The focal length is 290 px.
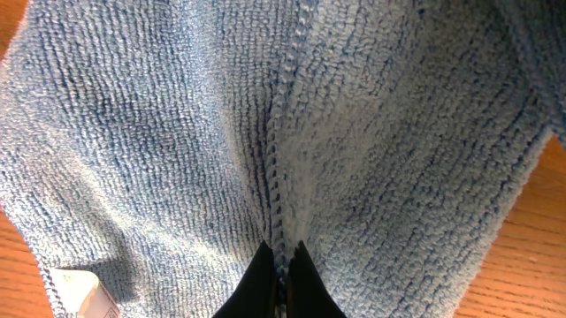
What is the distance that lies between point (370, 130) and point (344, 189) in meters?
0.023

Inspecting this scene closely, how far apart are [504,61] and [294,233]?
0.309 ft

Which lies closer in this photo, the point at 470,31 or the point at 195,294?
the point at 470,31

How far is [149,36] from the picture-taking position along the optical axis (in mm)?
91

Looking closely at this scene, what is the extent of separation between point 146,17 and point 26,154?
0.063 metres

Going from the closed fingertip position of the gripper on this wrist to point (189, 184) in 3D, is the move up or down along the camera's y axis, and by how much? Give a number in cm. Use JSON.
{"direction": "up", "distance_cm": 2.5}

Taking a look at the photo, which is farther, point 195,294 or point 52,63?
point 195,294

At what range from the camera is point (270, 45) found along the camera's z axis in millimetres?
92

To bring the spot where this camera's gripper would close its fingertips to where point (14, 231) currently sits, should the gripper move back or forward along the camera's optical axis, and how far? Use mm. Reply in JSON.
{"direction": "forward", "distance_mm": 21}

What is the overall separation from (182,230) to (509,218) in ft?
0.416

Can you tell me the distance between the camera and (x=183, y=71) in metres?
0.094

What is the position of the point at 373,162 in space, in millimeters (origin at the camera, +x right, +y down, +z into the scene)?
(34, 2, 103)

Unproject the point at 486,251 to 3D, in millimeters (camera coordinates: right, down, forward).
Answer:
(83, 38, 114)

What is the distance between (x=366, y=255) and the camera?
110 mm

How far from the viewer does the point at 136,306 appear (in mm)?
116

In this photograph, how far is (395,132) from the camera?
10.1 centimetres

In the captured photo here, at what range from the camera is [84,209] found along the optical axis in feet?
0.341

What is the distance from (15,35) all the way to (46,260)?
80mm

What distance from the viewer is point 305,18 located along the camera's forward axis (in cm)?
9.1

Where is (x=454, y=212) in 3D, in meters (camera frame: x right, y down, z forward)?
(0.065, 0.021, 0.107)

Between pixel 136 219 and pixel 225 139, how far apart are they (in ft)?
0.148

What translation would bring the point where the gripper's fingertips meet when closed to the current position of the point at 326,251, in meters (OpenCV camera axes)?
(0.018, 0.001, 0.015)

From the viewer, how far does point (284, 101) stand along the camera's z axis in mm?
96

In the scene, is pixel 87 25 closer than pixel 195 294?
Yes

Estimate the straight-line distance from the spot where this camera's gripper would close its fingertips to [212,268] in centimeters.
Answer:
3.1
